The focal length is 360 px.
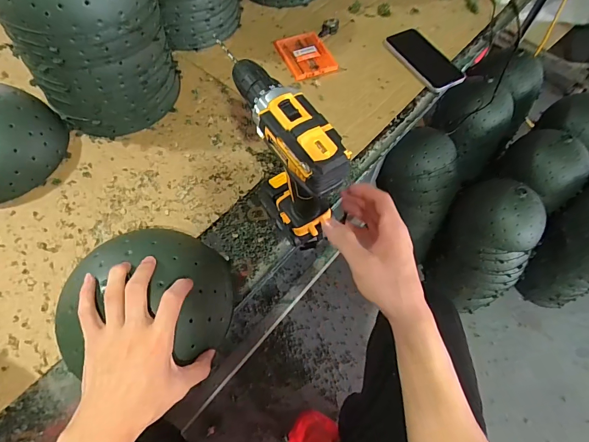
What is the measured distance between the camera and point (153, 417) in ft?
1.097

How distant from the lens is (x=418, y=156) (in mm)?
1050

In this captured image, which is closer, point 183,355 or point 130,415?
point 130,415

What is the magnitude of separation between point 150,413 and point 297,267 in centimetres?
98.3

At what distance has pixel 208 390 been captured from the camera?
97.4 cm

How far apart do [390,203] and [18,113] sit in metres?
0.546

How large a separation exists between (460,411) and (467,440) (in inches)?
0.93

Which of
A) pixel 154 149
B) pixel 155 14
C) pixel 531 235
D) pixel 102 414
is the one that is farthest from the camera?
pixel 531 235

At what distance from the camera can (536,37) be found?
6.155 ft

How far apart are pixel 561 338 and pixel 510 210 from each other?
0.633 m

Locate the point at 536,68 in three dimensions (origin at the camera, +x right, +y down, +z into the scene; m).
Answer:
(0.814, -0.513, 1.219)

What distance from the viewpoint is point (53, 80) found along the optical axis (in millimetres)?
521

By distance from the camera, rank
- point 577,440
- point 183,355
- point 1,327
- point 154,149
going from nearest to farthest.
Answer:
point 183,355, point 1,327, point 154,149, point 577,440

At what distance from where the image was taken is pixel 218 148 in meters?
0.604

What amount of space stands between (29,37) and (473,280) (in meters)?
1.135

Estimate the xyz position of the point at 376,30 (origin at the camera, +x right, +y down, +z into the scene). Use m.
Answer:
(0.179, -0.414, 0.788)

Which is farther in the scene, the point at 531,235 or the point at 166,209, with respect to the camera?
the point at 531,235

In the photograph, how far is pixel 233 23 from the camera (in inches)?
29.82

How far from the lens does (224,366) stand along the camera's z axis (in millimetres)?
1036

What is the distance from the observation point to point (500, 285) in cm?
105.0

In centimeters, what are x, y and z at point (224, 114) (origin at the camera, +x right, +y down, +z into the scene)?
(-12.3, -18.9, 64.4)

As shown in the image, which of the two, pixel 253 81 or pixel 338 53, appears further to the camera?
pixel 338 53

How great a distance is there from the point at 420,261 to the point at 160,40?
109.7 cm
